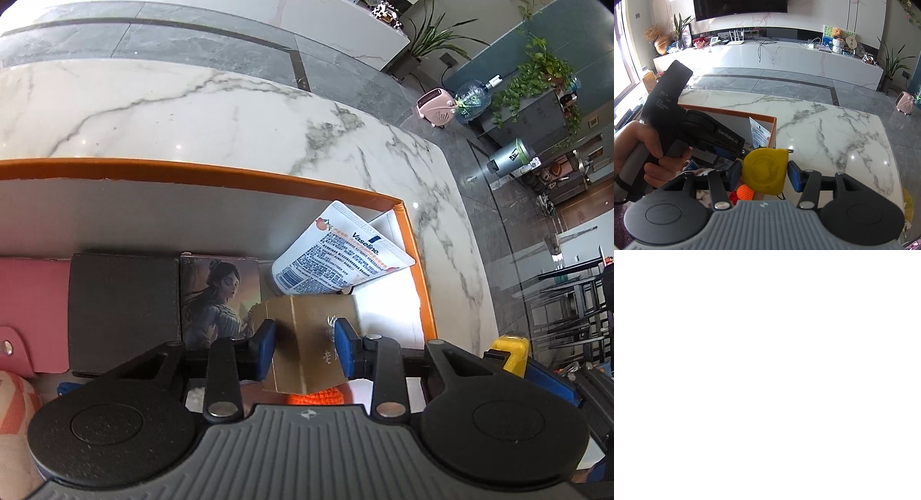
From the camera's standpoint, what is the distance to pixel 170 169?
9.5 cm

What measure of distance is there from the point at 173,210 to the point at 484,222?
73.46 inches

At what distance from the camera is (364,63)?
1.433 metres

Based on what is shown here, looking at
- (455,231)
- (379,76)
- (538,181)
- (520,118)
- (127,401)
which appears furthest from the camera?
(538,181)

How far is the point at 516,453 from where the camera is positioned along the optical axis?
0.118ft

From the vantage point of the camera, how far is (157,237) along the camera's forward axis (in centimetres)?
14.5

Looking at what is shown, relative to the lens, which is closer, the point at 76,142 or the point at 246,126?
the point at 76,142

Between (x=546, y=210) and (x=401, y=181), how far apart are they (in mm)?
4808

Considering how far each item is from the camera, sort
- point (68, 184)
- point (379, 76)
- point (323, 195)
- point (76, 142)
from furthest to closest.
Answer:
point (379, 76) > point (76, 142) > point (323, 195) > point (68, 184)

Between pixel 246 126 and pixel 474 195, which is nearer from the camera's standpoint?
pixel 246 126

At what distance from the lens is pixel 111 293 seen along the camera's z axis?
13.5 cm

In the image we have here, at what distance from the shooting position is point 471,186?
5.343 feet

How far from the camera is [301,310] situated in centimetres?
14.6

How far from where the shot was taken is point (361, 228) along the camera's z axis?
0.481ft

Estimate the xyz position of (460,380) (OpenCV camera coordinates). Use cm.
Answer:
(4.2, 3.4, 6.5)

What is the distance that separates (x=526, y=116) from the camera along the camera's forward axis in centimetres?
180.4

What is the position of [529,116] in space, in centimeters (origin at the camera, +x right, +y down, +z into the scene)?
(205.0, -129.7, 180.4)

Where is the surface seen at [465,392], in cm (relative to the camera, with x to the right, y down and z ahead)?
(4.1, 3.5, 6.0)

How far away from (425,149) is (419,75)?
192.3 centimetres

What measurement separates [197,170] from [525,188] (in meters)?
4.253

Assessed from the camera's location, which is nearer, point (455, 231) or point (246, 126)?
point (246, 126)

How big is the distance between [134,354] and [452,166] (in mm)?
1844

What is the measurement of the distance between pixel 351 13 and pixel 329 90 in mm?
548
